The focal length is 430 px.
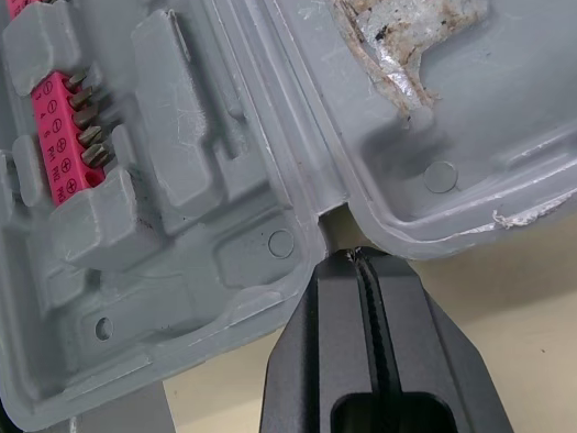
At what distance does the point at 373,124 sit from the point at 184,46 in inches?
2.64

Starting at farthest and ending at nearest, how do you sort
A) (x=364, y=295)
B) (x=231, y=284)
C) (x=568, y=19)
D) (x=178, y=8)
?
(x=178, y=8)
(x=231, y=284)
(x=568, y=19)
(x=364, y=295)

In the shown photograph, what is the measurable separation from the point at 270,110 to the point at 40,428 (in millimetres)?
115

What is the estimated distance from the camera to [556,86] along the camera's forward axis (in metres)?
0.094

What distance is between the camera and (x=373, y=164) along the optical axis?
101mm

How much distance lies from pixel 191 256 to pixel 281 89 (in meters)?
0.055

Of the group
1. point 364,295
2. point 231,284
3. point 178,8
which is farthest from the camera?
point 178,8

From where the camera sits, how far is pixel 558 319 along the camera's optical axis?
0.093 metres

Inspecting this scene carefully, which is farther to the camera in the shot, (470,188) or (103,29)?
(103,29)

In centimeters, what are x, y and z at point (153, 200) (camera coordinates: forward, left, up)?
(13.6, 4.2, 0.5)

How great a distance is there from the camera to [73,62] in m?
0.153

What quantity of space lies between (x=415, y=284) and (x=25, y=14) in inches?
6.43

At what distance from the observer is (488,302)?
0.327ft

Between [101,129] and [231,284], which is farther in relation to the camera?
[101,129]

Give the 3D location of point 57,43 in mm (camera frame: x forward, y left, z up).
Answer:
(153, 80, 60)

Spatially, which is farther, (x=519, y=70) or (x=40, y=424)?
(x=40, y=424)

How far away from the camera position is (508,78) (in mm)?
99

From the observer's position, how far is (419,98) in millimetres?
105

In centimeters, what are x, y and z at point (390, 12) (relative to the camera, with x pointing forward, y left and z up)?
(11.4, -2.7, 5.5)

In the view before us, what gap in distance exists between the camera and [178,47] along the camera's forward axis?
0.422ft

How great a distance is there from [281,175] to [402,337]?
0.052 metres

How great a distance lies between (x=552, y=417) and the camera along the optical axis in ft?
0.299

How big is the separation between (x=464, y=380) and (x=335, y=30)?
8.8 centimetres
